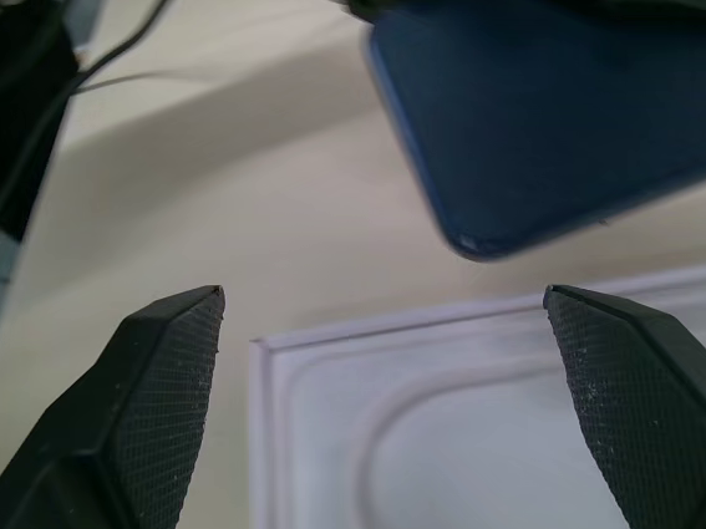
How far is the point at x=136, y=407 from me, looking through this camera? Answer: Close to 0.061 m.
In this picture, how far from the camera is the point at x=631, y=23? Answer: The point at x=631, y=23 sits about 0.109 m away.
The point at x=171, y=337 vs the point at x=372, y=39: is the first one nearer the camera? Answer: Yes.
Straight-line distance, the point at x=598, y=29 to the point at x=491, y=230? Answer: About 0.053 m, straight-line.
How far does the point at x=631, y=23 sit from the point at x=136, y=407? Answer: 0.124 m or so.
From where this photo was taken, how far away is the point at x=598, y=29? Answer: Close to 0.111 m.
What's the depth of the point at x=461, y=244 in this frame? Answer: The camera is 0.107 m from the point at x=461, y=244.
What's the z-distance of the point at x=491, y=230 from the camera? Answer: Its depth is about 0.105 m.
